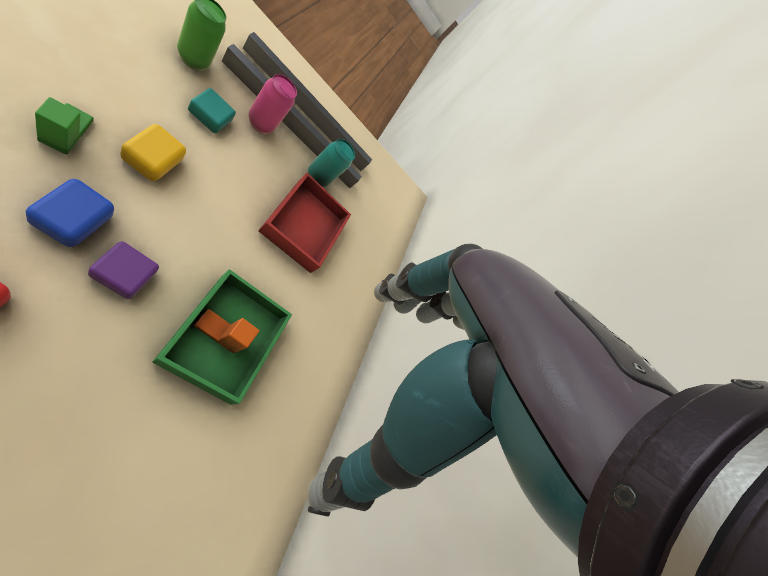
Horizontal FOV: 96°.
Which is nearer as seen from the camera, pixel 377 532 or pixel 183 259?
pixel 377 532

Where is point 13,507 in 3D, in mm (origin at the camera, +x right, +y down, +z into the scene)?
(-307, 182, 286)

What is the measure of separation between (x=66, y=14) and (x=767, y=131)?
76.1cm

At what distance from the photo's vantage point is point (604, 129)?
1.608 ft

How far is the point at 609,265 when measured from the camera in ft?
1.118

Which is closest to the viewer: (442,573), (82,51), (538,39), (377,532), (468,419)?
(468,419)

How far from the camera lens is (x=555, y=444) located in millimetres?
69

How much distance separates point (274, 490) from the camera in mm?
422

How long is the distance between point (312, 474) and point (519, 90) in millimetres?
931

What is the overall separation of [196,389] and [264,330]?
0.347ft

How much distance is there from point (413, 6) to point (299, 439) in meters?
3.569

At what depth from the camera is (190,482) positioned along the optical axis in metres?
0.369

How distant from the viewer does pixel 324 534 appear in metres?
0.386

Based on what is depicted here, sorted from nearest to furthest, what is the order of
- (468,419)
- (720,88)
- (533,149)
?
(468,419), (720,88), (533,149)

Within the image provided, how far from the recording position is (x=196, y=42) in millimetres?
467

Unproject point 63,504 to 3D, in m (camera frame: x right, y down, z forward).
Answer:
(-0.283, 0.191, 0.305)

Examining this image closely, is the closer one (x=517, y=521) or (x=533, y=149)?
(x=517, y=521)

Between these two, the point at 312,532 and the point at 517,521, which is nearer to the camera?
the point at 517,521

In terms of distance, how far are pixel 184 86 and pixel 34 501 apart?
510 mm

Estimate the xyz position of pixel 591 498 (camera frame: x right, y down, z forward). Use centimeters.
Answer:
(3.7, 3.8, 6.2)

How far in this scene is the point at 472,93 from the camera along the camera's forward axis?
3.785 ft

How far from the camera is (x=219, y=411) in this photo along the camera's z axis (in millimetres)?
407

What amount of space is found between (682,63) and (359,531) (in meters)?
0.700
